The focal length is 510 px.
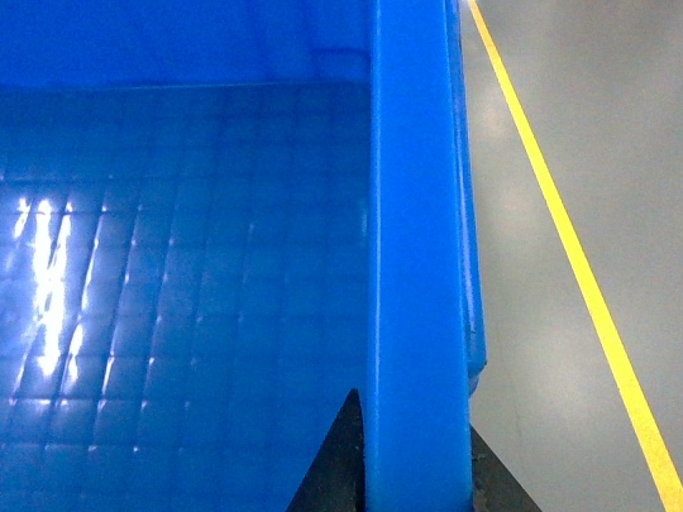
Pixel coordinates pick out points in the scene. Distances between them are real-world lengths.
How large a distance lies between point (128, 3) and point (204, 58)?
0.152 feet

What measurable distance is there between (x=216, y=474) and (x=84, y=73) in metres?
0.253

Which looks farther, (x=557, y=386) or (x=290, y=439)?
(x=557, y=386)

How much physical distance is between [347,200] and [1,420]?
0.205 m

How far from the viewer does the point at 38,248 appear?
283 millimetres

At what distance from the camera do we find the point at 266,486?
0.719 ft

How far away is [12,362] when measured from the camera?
0.840ft

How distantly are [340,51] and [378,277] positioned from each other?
23.7cm

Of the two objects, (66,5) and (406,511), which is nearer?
(406,511)

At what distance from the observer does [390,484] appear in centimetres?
6.9

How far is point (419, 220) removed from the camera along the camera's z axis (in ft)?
0.289

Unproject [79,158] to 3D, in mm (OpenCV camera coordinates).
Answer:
(-155, -57, 304)

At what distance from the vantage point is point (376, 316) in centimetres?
8.2

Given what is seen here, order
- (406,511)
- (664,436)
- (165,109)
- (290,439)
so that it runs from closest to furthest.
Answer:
(406,511), (290,439), (165,109), (664,436)

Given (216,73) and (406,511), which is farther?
(216,73)

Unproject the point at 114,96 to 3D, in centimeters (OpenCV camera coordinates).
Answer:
(-14.1, -9.9, 32.1)

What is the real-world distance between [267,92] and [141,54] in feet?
0.248

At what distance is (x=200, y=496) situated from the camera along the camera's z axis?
0.219m

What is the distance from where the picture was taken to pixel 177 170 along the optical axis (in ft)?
0.950

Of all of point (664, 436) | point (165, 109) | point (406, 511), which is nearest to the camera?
point (406, 511)

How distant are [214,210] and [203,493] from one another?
0.143m

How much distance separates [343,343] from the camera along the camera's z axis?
244 mm

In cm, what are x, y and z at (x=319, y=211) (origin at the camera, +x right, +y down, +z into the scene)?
(-1.2, -2.4, 27.5)
